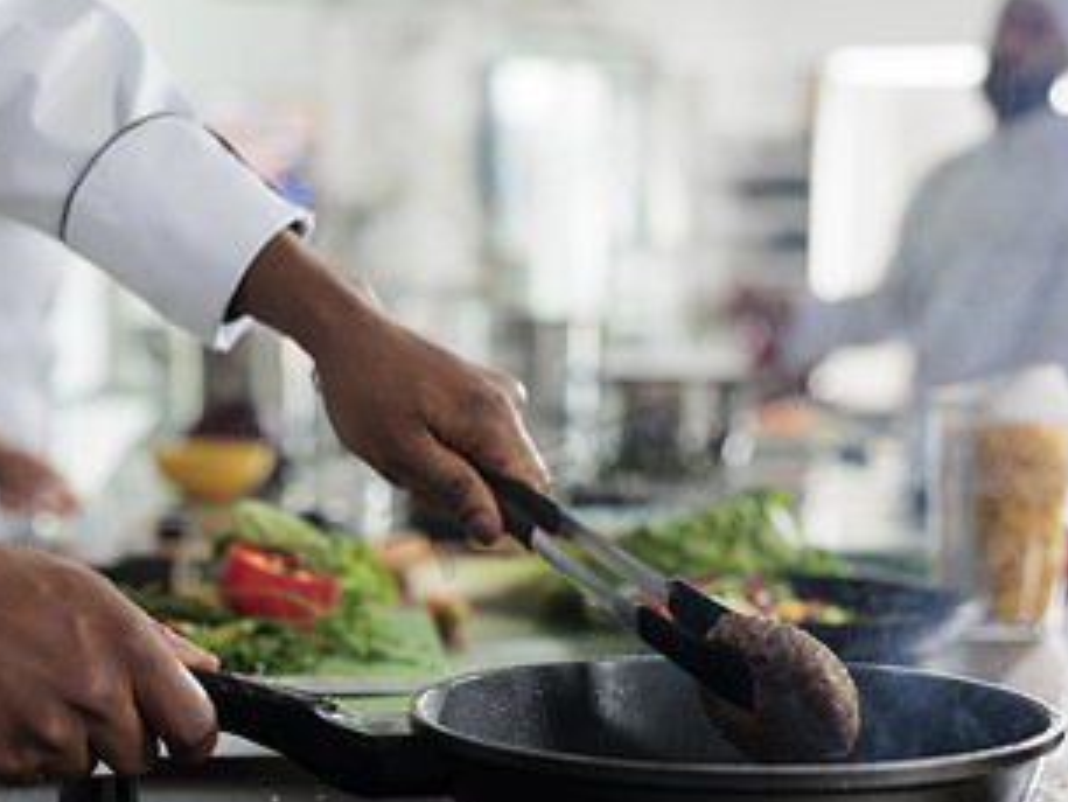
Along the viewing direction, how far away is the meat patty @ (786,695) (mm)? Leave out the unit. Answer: 1139
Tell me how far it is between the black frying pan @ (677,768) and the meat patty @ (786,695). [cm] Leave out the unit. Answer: 13.8
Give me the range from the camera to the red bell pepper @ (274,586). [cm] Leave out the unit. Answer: 170.4
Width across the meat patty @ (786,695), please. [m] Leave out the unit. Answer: 0.078
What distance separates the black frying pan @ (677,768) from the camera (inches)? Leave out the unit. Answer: 39.9
